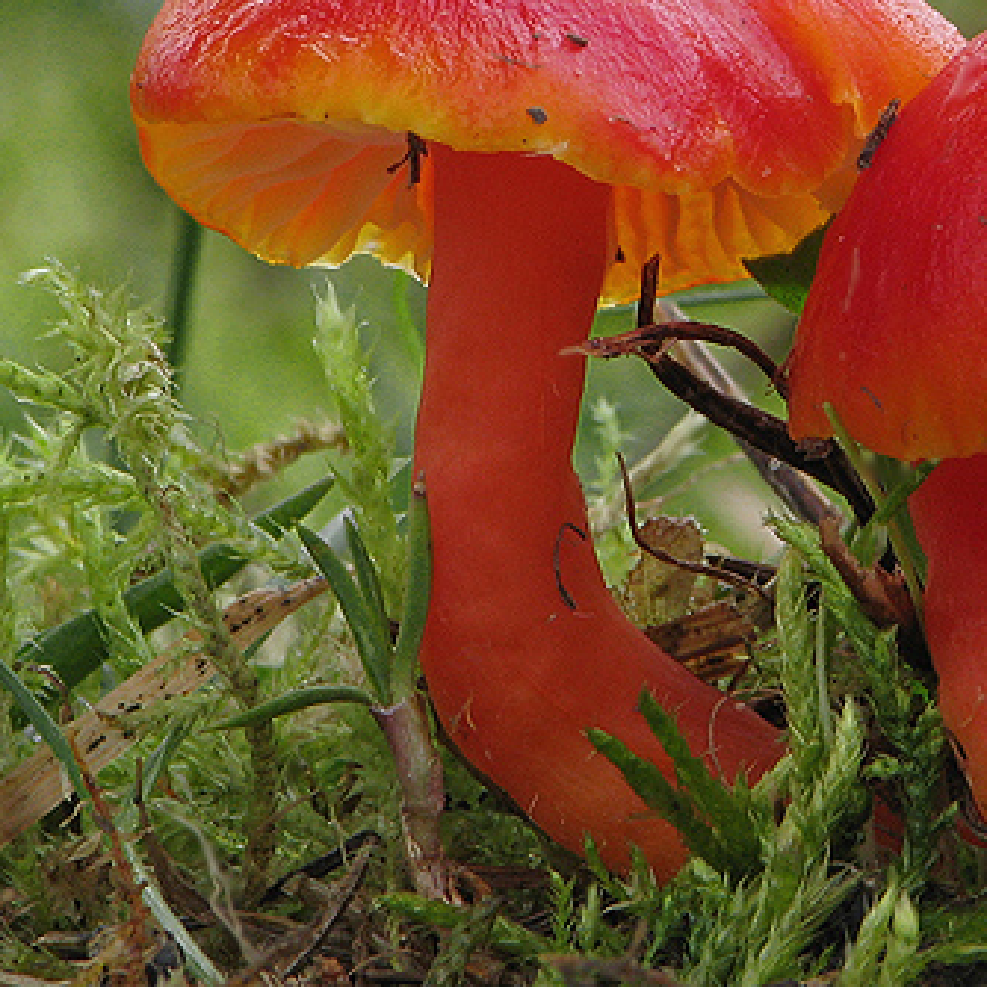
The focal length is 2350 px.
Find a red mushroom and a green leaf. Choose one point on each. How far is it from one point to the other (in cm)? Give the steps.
Red mushroom: at (533, 205), depth ≈ 13.7 cm
Green leaf: at (158, 595), depth ≈ 15.1 cm
Difference across the image ≈ 3.5 cm
Depth difference = 15.1 − 13.7 = 1.4 cm
Distance = √(difference across the image² + depth difference²) = √(3.5² + 1.4²) = 3.8 cm
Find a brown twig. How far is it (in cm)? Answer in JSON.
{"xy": [749, 421], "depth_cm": 14.8}
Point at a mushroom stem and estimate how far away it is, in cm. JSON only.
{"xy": [533, 518], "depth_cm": 13.7}
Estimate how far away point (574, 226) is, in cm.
13.9
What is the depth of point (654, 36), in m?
0.125
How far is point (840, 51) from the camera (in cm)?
13.3
